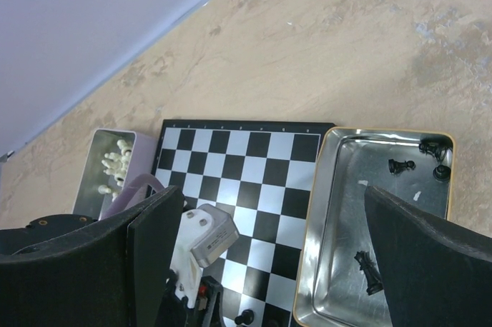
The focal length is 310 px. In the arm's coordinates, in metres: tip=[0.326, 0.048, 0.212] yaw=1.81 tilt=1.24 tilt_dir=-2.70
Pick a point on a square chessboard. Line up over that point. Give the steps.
Square chessboard: pixel (237, 163)
Going straight down, the gripper lands at: (374, 223)
Gap right in the picture ≈ -0.157 m
Gap up in the picture ≈ 0.081 m
Picture right, in the arm's axes = (cos(yaw), sin(yaw)) = (cos(1.81), sin(1.81)) = (-0.237, 0.972)
Picture up, in the arm's axes = (-sin(yaw), cos(yaw)) = (-0.972, -0.237)
Move = gap right * picture right + gap up * picture up = -0.157 * (-0.237, 0.972) + 0.081 * (-0.972, -0.237) = (-0.042, -0.172) m
Target = tip + move = (0.326, 0.048) + (-0.042, -0.172) = (0.284, -0.124) m
Length of the move = sqrt((-0.042)^2 + (-0.172)^2) = 0.177 m
Lined up before the move (within 0.02 m)? 0.177 >= 0.02, so no
